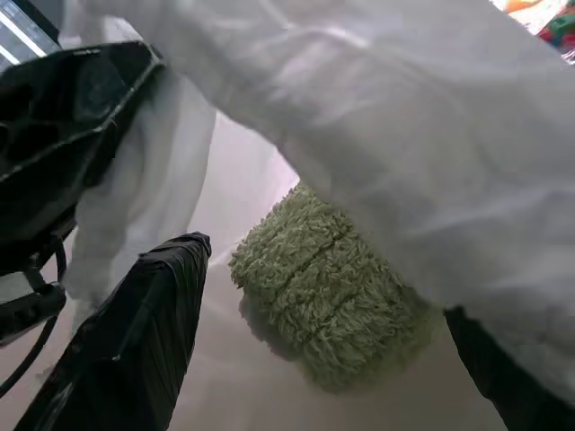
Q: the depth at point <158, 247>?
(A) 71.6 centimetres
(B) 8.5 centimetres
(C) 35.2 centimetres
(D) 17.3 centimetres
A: B
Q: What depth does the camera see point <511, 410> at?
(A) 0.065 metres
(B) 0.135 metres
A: A
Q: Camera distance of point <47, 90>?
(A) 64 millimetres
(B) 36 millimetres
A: A
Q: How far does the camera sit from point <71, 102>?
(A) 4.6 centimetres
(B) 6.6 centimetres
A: B
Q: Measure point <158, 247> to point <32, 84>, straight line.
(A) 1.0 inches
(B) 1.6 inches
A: B
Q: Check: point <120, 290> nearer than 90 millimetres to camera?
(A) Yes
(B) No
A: A
